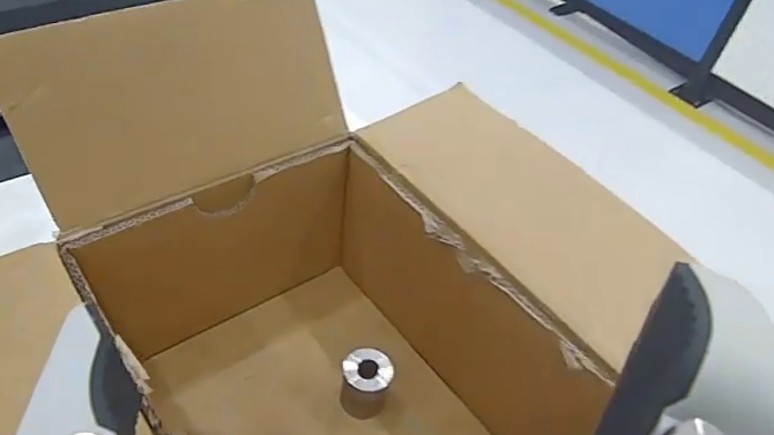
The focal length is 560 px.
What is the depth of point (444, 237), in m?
0.406
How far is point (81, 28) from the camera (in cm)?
33.8
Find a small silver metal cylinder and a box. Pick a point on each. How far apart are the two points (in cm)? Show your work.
Small silver metal cylinder: at (366, 368), depth ≈ 44.7 cm
Box: at (243, 237), depth ≈ 45.1 cm
Offset in the image plane ≈ 14.4 cm
Depth offset = 45.1 − 44.7 = 0.4 cm
Total distance = √(offset in the image plane² + depth offset²) = √(14.4² + 0.4²) = 14.4 cm
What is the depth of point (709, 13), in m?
2.061
